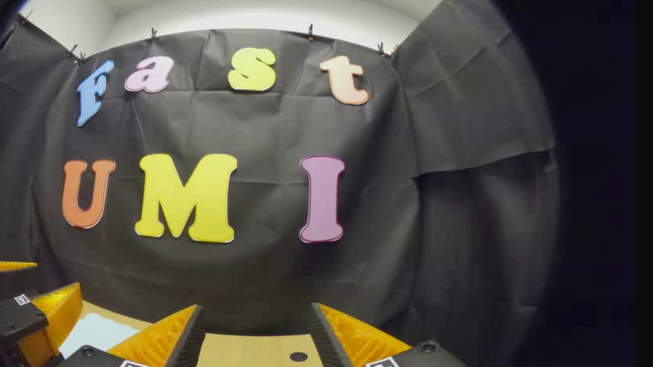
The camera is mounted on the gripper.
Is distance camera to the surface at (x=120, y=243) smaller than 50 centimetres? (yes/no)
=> No.
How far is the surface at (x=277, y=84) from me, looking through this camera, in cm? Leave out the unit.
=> 97.7
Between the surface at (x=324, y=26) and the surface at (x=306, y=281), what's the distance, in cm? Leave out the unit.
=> 140.4
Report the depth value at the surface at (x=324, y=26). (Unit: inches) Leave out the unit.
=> 46.8
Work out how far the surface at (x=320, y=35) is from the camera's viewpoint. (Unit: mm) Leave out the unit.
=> 1105
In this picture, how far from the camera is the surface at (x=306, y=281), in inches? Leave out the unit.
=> 33.4
